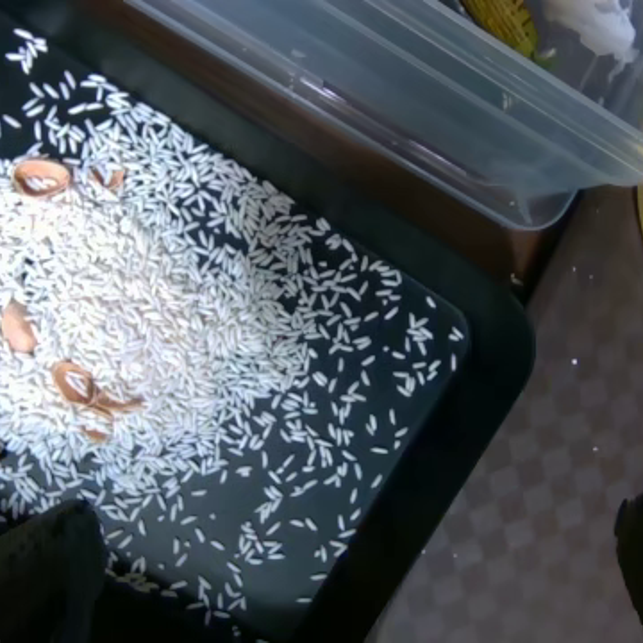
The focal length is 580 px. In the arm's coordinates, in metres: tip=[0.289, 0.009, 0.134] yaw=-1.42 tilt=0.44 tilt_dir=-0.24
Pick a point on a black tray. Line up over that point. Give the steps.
Black tray: pixel (429, 474)
Where the gripper would land: (291, 387)
Offset right in the picture ≈ 0.055 m
Offset up in the picture ≈ -0.035 m
Picture right, in the arm's axes = (cos(yaw), sin(yaw)) = (cos(-1.42), sin(-1.42)) = (0.150, -0.989)
Picture up, in the arm's axes = (-sin(yaw), cos(yaw)) = (0.989, 0.150)
Move = offset right × picture right + offset up × picture up = 0.055 × (0.150, -0.989) + (-0.035) × (0.989, 0.150) = (-0.026, -0.060) m
New position = tip + move = (0.289, 0.009) + (-0.026, -0.060) = (0.263, -0.051) m
Distance to move = √((-0.026)² + (-0.060)²) = 0.065 m
Lined up already (within 0.02 m)? 0.065 ≥ 0.02, so no
